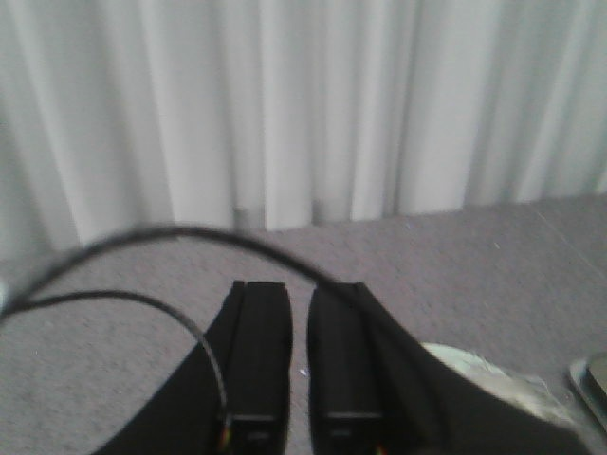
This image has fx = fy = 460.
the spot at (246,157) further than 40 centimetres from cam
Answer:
yes
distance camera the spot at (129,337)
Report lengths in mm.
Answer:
533
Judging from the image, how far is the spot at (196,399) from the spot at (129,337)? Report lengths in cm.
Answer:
51.2
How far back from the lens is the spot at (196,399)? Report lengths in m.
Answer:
0.070
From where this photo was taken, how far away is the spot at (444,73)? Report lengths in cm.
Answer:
61.2
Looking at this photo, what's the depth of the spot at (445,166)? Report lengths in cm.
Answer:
68.0
